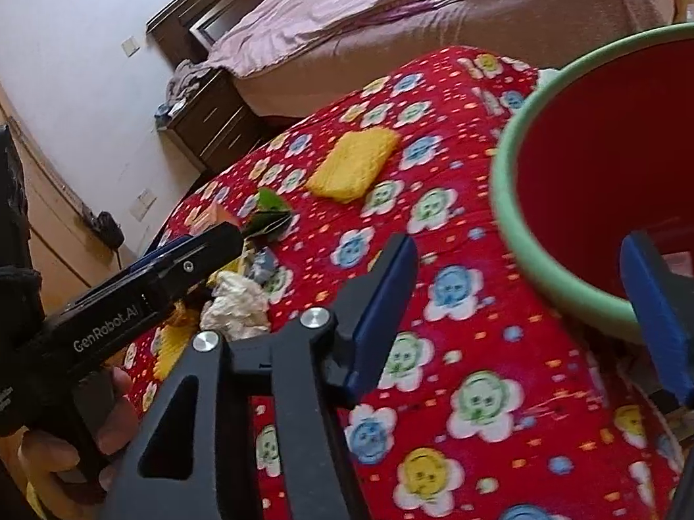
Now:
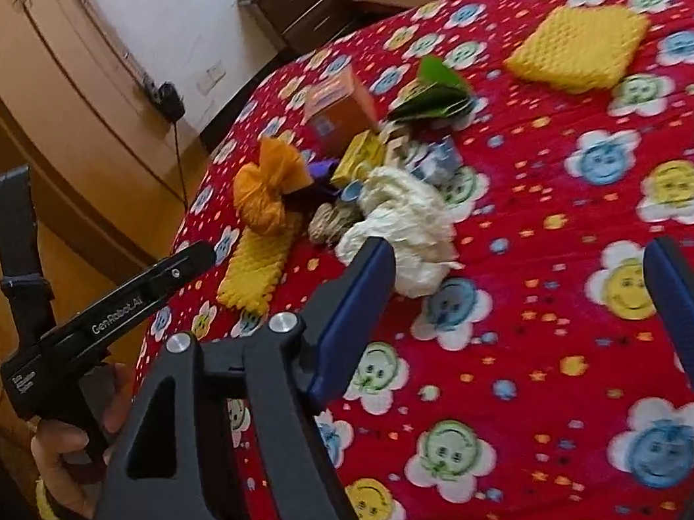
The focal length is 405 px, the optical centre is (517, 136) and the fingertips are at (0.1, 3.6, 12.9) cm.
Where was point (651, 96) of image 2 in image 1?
[387, 198]
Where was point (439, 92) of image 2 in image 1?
[261, 216]
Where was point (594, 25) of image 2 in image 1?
[358, 147]
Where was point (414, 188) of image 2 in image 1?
[234, 282]
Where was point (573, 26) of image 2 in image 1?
[348, 149]
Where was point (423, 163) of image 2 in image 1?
[254, 267]
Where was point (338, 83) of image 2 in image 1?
[209, 215]
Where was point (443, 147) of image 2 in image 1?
[265, 255]
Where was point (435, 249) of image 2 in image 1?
[251, 319]
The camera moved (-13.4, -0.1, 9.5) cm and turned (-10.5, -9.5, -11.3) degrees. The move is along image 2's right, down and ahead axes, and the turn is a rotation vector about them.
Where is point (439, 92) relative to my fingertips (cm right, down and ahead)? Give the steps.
Match in image 1: (261, 216)
Lens distortion: too large to triangulate
Estimated depth: about 27.1 cm
Right of the camera = (x - centre x) * depth / focal length = (439 - 517) * 27.1 / 405 = -5.2 cm
Down from the camera = (y - centre y) * depth / focal length = (92 - 136) * 27.1 / 405 = -2.9 cm
Offset = (right, down, depth) - fingertips = (-5.2, -2.9, 27.1) - (0.1, 3.6, 12.9) = (-5.3, -6.5, 14.2) cm
Is that point where the fingertips would close? no
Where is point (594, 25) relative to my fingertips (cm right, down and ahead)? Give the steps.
Match in image 1: (358, 147)
Lens distortion: too large to triangulate
Estimated depth: about 27.8 cm
Right of the camera: about 5.5 cm
Down from the camera: about -7.9 cm
Offset = (right, down, depth) - fingertips = (5.5, -7.9, 27.8) - (0.1, 3.6, 12.9) = (5.4, -11.5, 14.9) cm
Is that point where the fingertips would close? no
